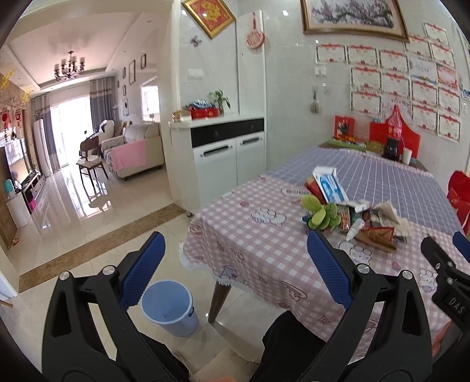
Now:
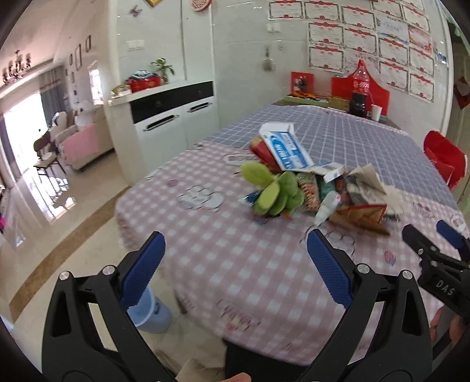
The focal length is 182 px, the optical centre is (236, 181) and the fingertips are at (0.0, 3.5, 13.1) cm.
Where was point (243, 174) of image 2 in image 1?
[302, 202]
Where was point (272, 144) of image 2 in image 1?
[321, 183]
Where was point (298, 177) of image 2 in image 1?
[337, 207]
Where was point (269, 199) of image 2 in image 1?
[319, 219]
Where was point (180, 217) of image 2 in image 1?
[254, 227]
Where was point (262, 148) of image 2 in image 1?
[313, 186]
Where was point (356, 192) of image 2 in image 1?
[377, 221]
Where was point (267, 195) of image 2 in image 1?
[317, 216]
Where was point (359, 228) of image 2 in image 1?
[375, 243]
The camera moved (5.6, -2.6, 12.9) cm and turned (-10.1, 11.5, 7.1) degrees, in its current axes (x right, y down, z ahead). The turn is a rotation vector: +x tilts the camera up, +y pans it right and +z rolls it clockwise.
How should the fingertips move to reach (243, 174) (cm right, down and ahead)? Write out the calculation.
Match in image 1: (302, 202)
Lens distortion: too large to triangulate
Estimated depth ≈ 26.3 cm
Right of the camera = (x - centre x) × depth / focal length = (243 - 236) × 26.3 / 182 = 1.0 cm
Down from the camera = (y - centre y) × depth / focal length = (174 - 181) × 26.3 / 182 = -1.0 cm
Offset = (right, down, depth) - fingertips = (1.0, -1.0, 26.3) - (0.0, 3.5, 13.1) = (1.0, -4.5, 13.2) cm
Between the fingers? no
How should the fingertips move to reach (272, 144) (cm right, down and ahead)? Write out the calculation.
Match in image 1: (321, 183)
Lens distortion: small
Without the rotation = (321, 183) rotated by (10.1, -11.5, -7.1) degrees = (279, 144)
Disparity in x = 279 - 272 = 7 px, too small to triangulate
Estimated depth ≈ 34.9 cm
Right of the camera ≈ 7.1 cm
Down from the camera ≈ -7.3 cm
Offset = (right, down, depth) - fingertips = (7.1, -7.3, 34.9) - (0.0, 3.5, 13.1) = (7.1, -10.8, 21.8) cm
Between the fingers? no
